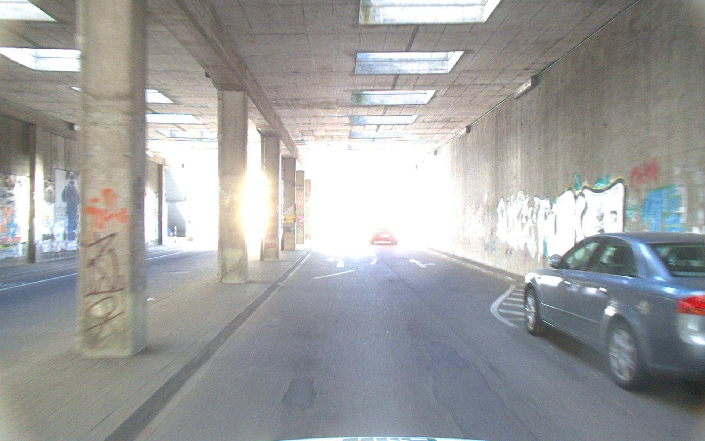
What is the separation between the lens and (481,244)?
2125cm

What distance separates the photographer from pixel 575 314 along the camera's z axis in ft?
22.2

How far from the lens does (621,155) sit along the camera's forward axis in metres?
10.6

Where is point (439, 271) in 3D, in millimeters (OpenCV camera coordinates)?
(2466, 1583, 17958)

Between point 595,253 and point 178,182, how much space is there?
36095 mm

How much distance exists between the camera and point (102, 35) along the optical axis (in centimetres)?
610

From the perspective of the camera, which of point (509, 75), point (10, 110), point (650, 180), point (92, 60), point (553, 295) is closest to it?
point (92, 60)

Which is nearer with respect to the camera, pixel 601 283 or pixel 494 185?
pixel 601 283

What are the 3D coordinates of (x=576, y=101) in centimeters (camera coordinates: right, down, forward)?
(463, -232, 1256)

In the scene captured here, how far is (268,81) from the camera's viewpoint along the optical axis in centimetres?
1514

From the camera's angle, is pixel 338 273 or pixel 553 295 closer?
pixel 553 295

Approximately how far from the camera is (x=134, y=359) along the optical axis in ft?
19.6

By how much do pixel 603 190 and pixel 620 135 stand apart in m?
1.10

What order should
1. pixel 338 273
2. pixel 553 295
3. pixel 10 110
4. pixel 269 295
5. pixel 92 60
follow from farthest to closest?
pixel 10 110 → pixel 338 273 → pixel 269 295 → pixel 553 295 → pixel 92 60

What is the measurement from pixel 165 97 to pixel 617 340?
15.7 m

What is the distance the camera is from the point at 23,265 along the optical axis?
1913cm

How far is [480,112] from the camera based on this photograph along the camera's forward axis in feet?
66.5

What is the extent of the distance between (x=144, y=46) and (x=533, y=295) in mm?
5869

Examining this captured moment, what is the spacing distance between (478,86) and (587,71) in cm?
436

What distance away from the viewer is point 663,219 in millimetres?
9188

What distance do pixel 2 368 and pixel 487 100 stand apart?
49.5 feet

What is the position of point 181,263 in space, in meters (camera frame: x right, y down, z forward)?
(-6.22, 1.55, 20.85)

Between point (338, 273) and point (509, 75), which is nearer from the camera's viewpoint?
point (509, 75)
